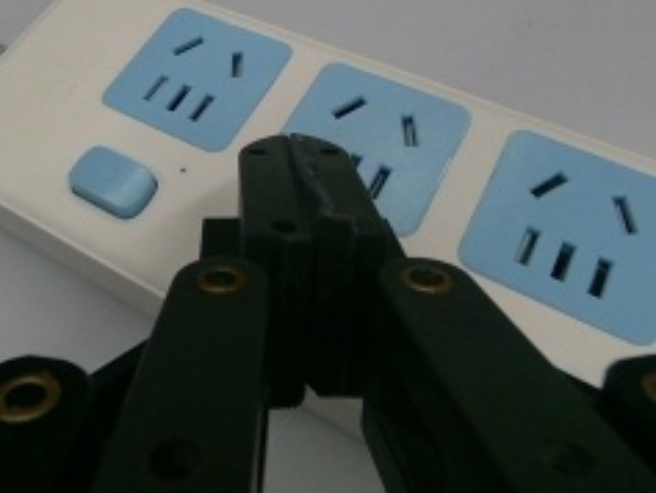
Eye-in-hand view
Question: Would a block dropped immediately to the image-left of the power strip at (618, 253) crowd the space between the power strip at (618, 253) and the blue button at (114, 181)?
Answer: yes

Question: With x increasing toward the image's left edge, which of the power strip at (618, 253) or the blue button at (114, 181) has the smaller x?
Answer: the power strip

